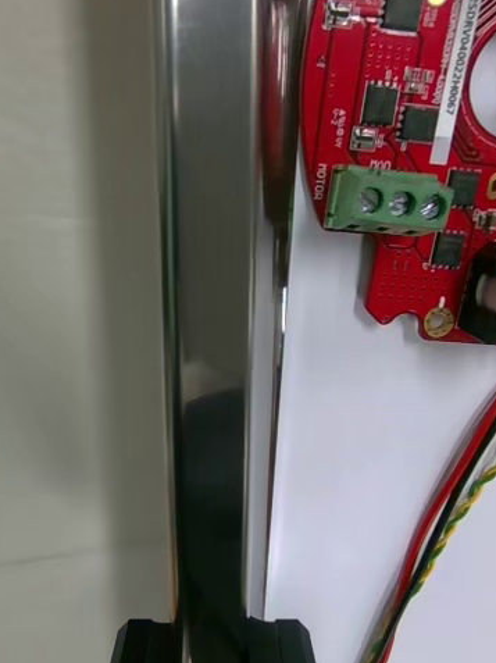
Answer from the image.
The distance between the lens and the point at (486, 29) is 4.3 inches.
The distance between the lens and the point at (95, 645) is 5.0 inches.
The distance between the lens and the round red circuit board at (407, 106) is 4.4 inches.
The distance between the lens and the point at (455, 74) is 4.4 inches.
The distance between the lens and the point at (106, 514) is 4.6 inches.
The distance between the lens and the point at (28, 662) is 4.9 inches.
